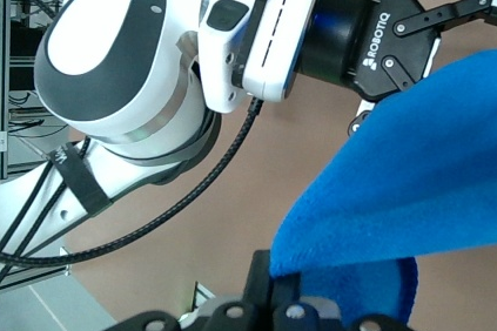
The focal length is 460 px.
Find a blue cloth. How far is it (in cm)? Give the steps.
Location: (485, 155)
Edge pixels: (404, 91), (489, 245)
Size in pixels = √((489 - 404)² + (245 - 91)²) = 176 px
Actual size ≈ 6.8 cm
Distance from the camera = focal length × actual size / size in pixels = 460 × 6.8 / 176 = 17.8 cm
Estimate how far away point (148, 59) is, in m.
0.312
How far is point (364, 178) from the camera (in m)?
0.166
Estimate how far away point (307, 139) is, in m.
0.693
